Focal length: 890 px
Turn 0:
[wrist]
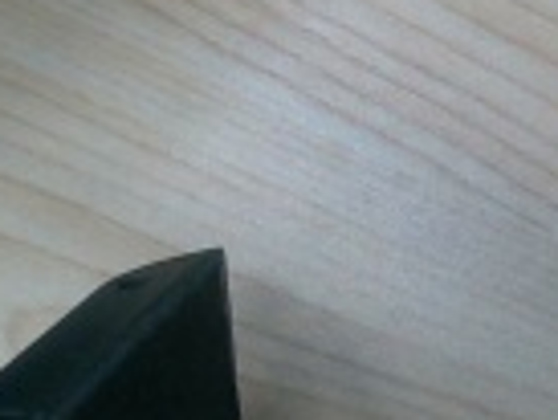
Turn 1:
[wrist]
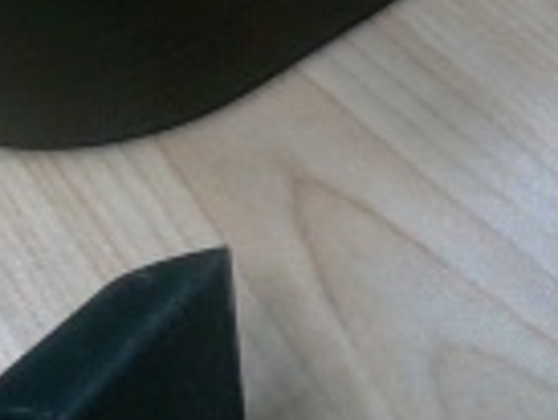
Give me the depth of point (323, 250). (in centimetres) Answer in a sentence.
The image puts point (323, 250) at a depth of 11.4 cm.
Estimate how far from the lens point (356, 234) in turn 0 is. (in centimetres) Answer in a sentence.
Point (356, 234) in turn 0 sits 11.4 cm from the camera.
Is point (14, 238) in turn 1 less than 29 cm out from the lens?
yes
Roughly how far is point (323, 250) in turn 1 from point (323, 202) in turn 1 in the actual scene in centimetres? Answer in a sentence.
The distance from point (323, 250) in turn 1 to point (323, 202) in turn 1 is 0.7 cm.
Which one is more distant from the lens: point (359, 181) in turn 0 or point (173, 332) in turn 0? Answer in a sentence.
Given point (359, 181) in turn 0 and point (173, 332) in turn 0, the farther one from the lens is point (359, 181) in turn 0.
